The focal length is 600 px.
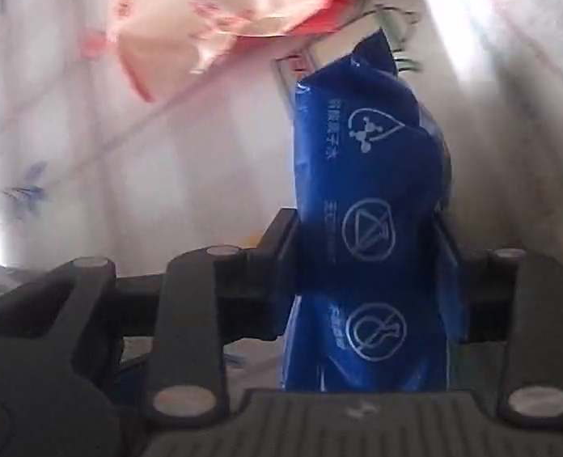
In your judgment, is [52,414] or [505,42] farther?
[505,42]

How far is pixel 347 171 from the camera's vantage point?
0.417 ft

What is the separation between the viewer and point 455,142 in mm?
222

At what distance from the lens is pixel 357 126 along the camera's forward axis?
12.7 centimetres

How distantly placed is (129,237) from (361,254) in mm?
196

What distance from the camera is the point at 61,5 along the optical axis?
0.38 m

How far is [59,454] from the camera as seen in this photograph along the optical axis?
5.6 cm

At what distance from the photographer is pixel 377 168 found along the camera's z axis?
0.13 meters

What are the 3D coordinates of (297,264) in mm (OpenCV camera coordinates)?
(3, 7, 125)

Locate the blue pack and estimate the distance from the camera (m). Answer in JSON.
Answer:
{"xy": [362, 205], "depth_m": 0.126}

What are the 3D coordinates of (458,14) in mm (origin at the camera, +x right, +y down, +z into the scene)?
(63, -76, 203)

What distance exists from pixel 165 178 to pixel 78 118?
0.288 feet

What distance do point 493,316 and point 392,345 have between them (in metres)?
0.03

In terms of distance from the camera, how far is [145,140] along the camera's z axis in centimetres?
30.5

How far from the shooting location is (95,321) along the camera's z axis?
0.08m

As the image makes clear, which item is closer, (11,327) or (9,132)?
(11,327)

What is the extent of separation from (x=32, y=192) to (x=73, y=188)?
0.04 m

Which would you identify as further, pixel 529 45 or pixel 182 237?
pixel 182 237
